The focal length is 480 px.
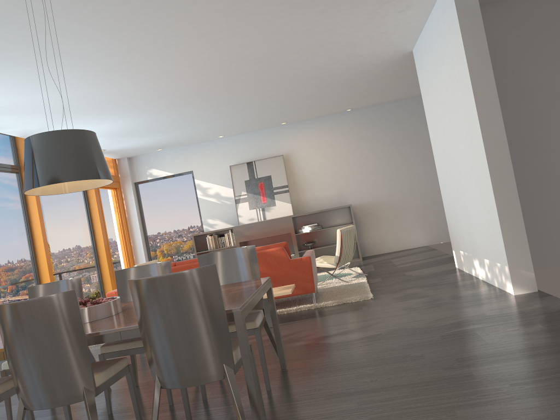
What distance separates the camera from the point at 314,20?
5.18 m

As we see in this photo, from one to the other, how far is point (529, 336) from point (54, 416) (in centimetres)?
348

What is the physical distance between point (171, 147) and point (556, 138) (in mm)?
7618

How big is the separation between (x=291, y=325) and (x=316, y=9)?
3.27 meters

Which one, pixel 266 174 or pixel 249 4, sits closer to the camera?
pixel 249 4

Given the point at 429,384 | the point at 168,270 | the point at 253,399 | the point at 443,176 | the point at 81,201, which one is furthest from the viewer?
the point at 81,201

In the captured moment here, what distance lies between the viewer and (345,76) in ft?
25.0

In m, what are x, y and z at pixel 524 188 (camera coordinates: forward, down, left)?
(5.61, -0.20, -2.82)

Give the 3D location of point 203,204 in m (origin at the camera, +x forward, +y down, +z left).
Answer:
(10.85, -0.03, 1.72)

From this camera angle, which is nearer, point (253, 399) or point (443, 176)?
point (253, 399)

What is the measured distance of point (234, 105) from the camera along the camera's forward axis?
815cm

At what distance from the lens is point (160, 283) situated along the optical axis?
2353mm

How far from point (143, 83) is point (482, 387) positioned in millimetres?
5183

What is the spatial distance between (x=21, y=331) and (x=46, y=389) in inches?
13.1

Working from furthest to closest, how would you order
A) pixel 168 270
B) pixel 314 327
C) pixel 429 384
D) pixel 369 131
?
pixel 369 131 → pixel 314 327 → pixel 168 270 → pixel 429 384

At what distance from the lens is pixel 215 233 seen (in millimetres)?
10654

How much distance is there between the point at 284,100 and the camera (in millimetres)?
8452

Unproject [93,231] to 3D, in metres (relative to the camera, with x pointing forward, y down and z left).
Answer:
(9.60, 0.51, 3.70)

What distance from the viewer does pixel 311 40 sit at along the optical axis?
227 inches

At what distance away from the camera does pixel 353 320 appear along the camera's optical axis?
4.82 m

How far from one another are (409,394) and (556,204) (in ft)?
12.6

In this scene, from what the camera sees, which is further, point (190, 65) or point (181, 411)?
point (190, 65)

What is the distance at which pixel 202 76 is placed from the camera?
6331mm
